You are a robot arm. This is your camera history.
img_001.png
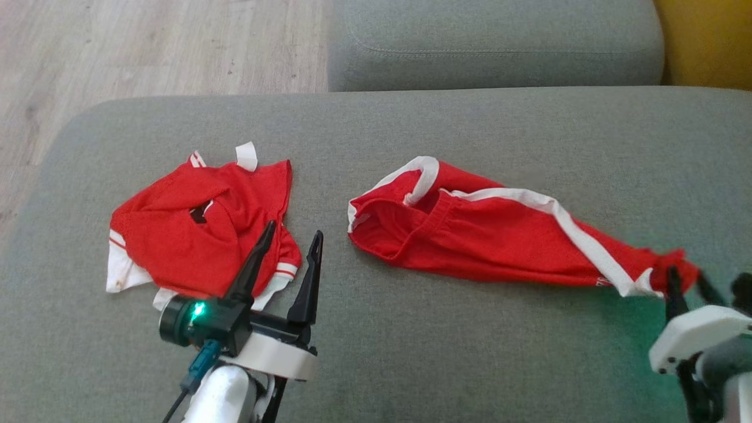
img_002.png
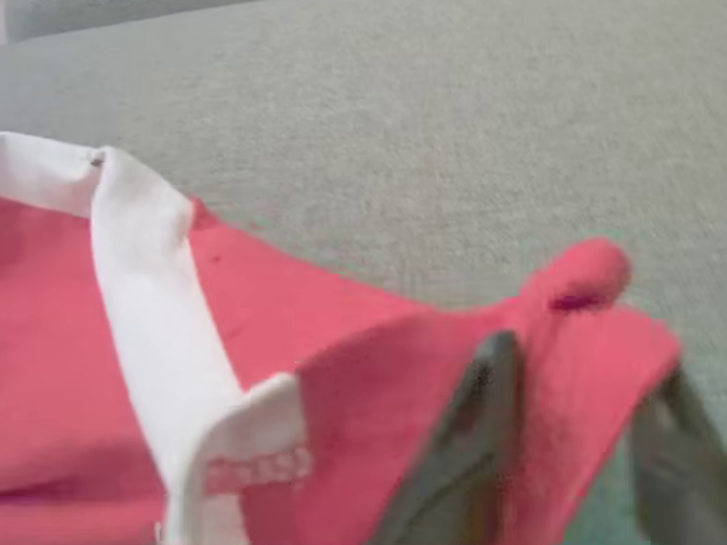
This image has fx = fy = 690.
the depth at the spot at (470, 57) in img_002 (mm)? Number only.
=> 290
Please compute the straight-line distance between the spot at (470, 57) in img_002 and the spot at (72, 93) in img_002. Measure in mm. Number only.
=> 170
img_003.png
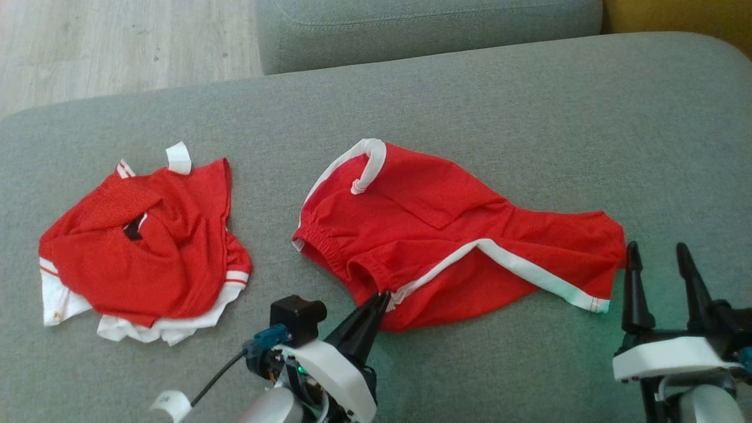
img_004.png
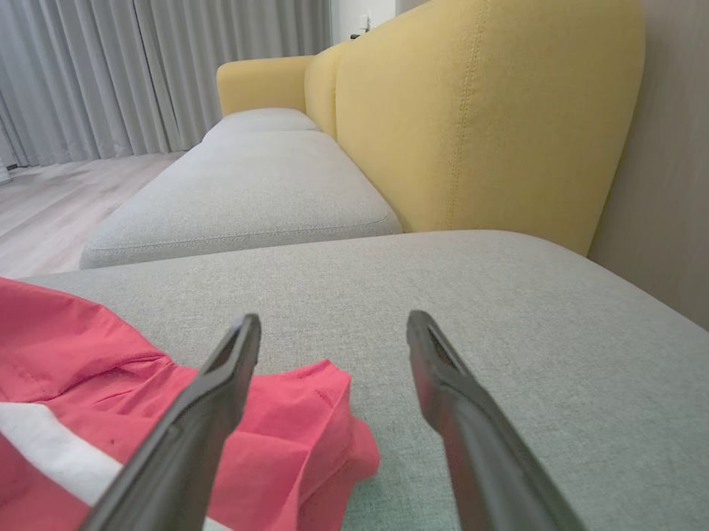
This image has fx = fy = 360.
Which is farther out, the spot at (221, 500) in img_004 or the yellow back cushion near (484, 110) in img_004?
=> yellow back cushion near (484, 110) in img_004
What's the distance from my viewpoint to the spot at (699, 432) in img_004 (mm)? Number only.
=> 202
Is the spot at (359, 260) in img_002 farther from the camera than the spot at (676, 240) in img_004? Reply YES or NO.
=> NO
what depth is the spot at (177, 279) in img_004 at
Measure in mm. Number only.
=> 349
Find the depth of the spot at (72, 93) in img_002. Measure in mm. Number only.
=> 336
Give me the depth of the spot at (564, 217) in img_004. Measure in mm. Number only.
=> 636
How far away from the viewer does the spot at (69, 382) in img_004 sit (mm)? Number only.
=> 205
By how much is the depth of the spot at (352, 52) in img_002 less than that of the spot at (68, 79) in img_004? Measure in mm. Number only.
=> 2584
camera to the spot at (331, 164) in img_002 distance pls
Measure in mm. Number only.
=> 255
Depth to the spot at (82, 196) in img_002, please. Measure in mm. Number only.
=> 204
